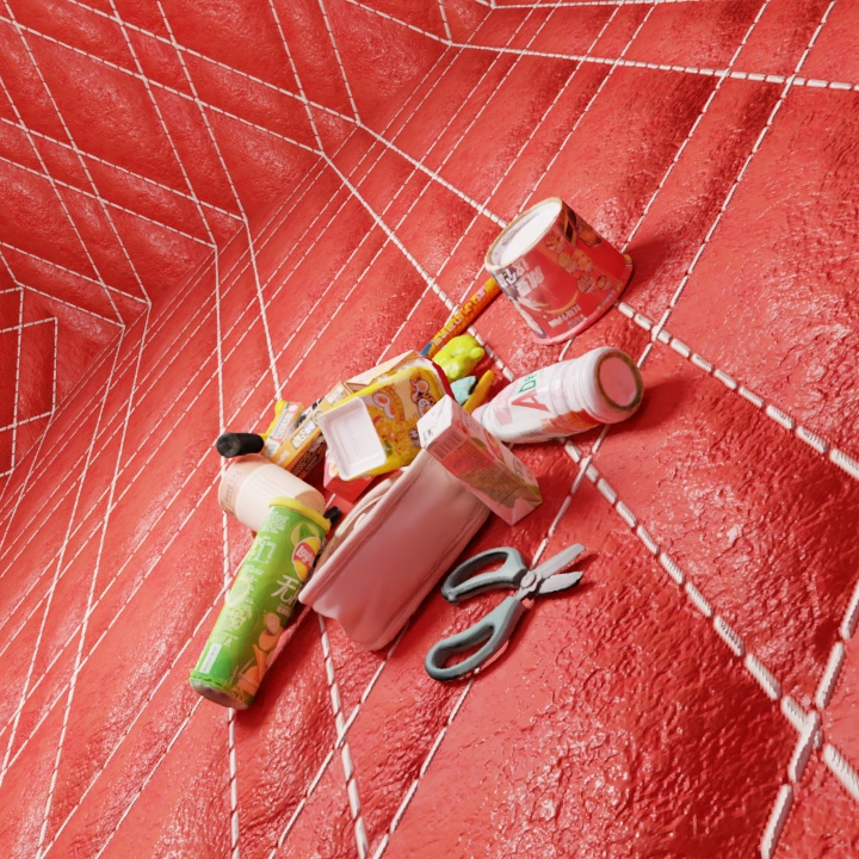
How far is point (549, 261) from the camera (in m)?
1.14
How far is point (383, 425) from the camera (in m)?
1.11
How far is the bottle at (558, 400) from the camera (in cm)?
103.5
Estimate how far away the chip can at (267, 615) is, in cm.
114.7
